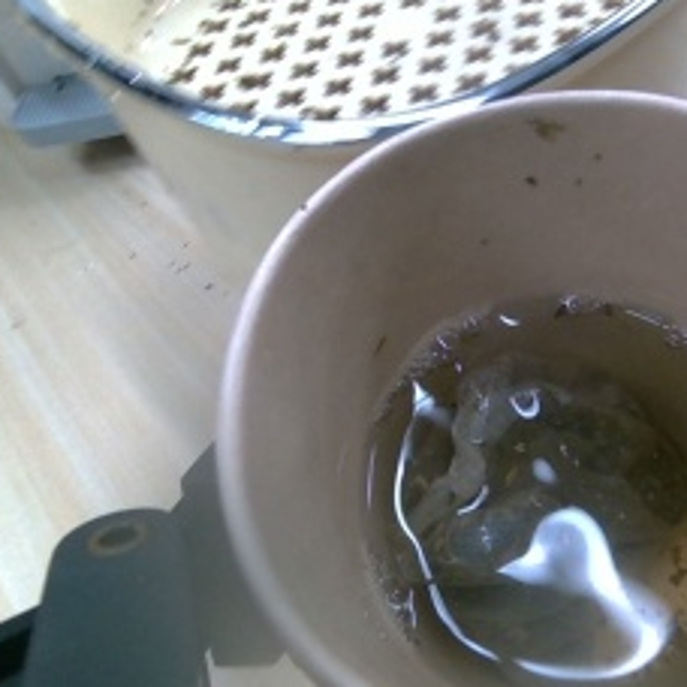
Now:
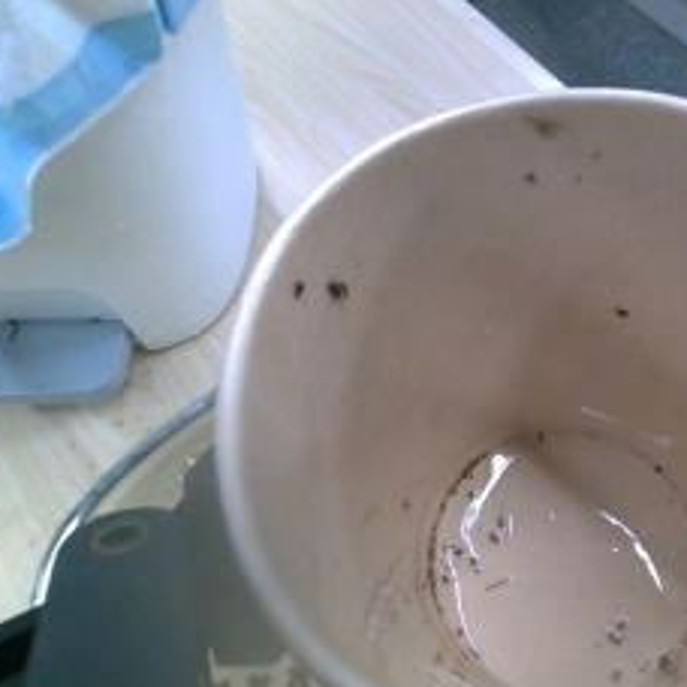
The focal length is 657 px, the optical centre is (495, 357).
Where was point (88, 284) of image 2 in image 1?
out of view
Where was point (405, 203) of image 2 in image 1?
moved
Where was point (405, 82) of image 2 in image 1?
out of view
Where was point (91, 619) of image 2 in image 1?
on the gripper
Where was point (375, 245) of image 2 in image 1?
moved
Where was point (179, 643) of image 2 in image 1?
on the gripper
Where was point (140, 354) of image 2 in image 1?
hidden
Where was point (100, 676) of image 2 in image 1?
on the gripper
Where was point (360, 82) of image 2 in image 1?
out of view
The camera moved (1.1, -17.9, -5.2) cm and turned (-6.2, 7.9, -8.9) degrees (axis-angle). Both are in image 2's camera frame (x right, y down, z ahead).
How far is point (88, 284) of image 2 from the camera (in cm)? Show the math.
In image 1: out of view, so can't triangulate
Estimated depth ≈ 27.9 cm
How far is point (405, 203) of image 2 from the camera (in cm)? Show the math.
In image 1: it moved, so can't triangulate
Estimated depth ≈ 9.3 cm
